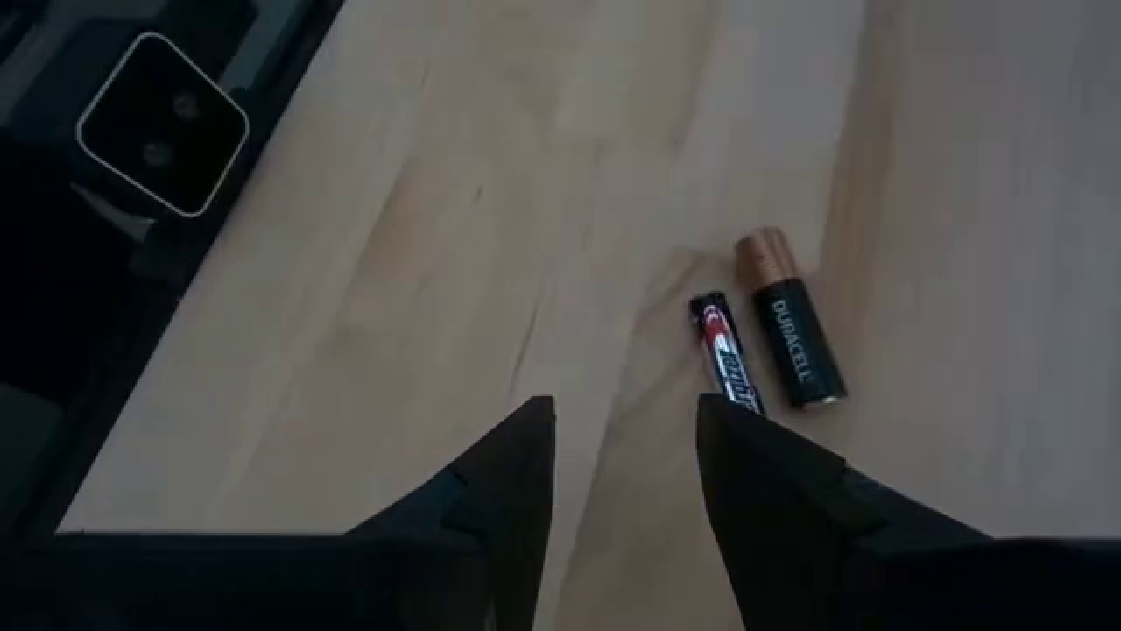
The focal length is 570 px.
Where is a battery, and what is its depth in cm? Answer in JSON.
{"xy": [799, 351], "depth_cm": 14.3}
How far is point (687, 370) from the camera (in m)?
0.155
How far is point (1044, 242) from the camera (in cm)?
15.4
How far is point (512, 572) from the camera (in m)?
0.069
